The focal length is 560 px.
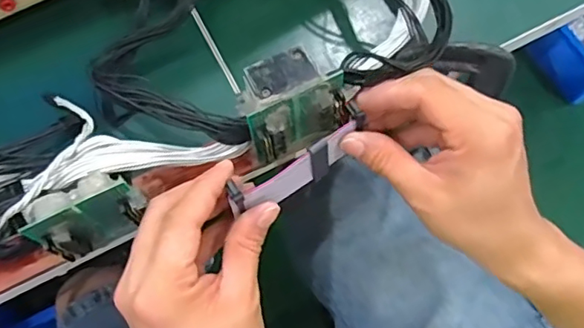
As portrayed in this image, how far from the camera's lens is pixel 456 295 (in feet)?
1.504

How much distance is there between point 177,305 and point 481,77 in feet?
0.891

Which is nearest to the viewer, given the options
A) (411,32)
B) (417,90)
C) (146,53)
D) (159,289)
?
(159,289)

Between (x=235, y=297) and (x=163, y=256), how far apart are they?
49 mm

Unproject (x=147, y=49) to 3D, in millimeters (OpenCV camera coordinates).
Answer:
(-118, -94, 457)

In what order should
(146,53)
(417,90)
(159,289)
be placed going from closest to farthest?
(159,289) < (417,90) < (146,53)

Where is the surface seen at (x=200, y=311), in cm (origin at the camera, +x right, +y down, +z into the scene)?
(-4.8, 7.7, 29.2)

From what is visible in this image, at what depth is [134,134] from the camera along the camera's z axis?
40.9cm

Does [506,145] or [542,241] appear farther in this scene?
[542,241]

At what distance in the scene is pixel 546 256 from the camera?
0.328 metres

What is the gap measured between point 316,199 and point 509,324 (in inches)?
7.77

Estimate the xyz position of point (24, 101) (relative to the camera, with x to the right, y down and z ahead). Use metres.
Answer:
(-0.218, -0.051, 0.456)

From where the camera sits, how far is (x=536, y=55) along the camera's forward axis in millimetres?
1230

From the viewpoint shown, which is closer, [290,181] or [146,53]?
[290,181]

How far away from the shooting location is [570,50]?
1.142 meters

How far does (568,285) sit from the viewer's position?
13.00 inches

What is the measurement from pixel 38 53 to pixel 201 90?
152mm

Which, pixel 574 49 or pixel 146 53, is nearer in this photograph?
pixel 146 53

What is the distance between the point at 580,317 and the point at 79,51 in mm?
442

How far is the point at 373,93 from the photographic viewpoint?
331mm

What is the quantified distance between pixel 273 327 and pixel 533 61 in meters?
0.809

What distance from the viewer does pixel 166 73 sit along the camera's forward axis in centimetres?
45.7

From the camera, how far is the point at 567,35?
1.120 meters
